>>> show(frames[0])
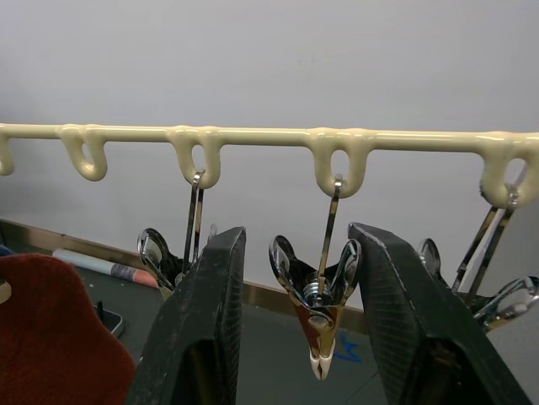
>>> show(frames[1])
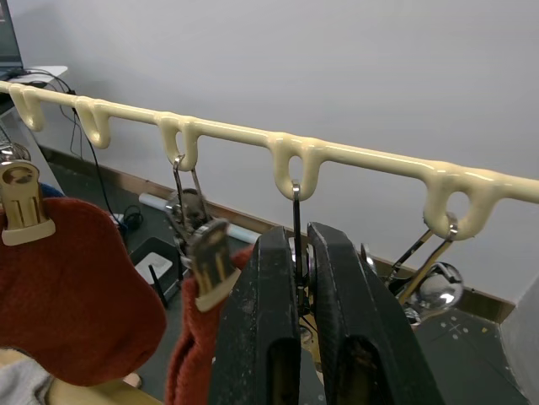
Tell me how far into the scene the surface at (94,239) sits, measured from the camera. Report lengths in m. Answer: Maybe 0.192 metres.
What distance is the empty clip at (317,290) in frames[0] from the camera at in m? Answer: Its depth is about 0.096 metres.
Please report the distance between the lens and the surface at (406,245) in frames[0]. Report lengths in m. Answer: Depth: 0.080 metres.
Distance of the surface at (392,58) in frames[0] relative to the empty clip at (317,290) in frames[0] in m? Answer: Approximately 0.713 metres.
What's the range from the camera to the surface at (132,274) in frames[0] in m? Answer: Around 1.106 metres.
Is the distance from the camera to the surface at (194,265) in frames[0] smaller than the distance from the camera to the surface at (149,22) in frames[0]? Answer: Yes
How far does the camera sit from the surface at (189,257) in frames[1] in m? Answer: Approximately 0.118 metres.
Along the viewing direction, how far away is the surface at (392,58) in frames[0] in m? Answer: 0.682 metres from the camera.
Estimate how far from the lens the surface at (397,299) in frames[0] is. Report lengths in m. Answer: The depth is 0.069 metres.
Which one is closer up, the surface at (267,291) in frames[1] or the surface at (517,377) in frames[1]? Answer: The surface at (267,291) in frames[1] sits closer.
